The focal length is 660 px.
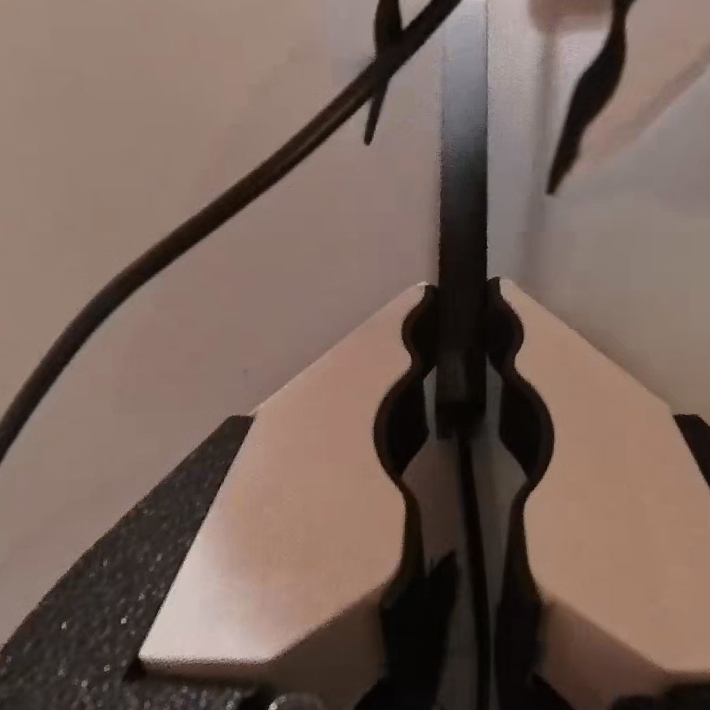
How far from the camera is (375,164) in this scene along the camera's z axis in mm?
189

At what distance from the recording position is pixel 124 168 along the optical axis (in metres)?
0.21

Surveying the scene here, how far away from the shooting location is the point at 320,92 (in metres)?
0.20

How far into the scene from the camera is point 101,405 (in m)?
0.19

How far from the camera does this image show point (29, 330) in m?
0.20

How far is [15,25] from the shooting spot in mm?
238
